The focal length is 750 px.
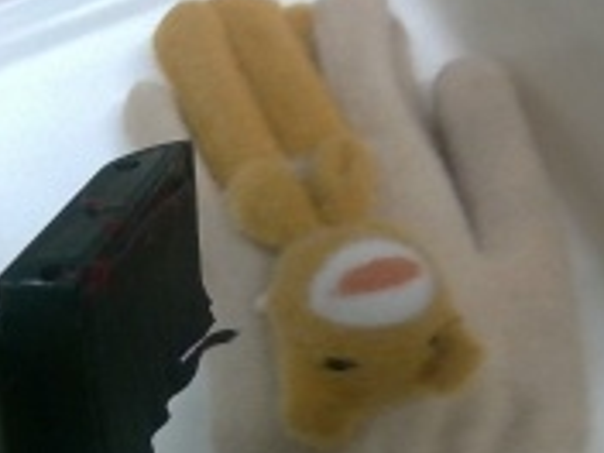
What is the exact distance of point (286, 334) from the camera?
0.486ft

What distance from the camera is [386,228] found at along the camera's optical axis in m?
0.155

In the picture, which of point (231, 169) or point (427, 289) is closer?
point (427, 289)

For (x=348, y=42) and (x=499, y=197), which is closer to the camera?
(x=499, y=197)

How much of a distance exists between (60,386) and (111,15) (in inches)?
7.84

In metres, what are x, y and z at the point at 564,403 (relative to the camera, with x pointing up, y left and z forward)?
(-0.039, -0.059, 0.164)

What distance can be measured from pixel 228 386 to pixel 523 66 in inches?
4.66

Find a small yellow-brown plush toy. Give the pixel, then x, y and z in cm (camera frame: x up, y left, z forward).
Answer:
(314, 224), at (0.1, -0.3, 17.1)

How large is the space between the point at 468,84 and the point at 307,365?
94mm

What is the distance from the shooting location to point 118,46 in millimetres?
244

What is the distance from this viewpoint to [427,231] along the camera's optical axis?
173 mm

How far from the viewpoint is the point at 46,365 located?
7.3cm

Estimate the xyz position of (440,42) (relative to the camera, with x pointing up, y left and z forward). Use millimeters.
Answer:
(58, -44, 231)

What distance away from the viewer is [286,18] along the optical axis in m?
0.217

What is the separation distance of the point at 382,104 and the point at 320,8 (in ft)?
0.137

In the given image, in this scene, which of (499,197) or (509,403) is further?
(499,197)

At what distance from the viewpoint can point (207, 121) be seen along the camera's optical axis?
19.7 cm

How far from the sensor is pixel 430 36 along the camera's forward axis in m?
0.232

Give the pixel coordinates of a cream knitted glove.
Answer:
[523,307]
